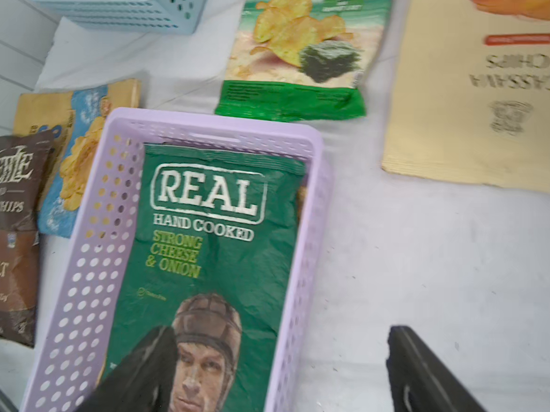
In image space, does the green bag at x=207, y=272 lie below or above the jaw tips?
Above.
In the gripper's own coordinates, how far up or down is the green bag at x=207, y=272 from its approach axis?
Down: 5.5in.
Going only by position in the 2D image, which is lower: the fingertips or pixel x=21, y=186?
The fingertips.
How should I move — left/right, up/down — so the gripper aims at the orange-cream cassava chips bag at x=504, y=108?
Right: 7.4in; up: 0.3in.
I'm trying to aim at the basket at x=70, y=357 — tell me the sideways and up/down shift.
Left: 9.0in; down: 9.4in.
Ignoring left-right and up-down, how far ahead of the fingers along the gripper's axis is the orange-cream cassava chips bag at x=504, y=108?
7.8in.
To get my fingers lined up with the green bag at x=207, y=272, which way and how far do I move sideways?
Left: 2.9in.
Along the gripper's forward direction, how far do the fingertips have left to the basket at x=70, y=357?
6.0in.
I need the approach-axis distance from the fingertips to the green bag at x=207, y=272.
6.7in.
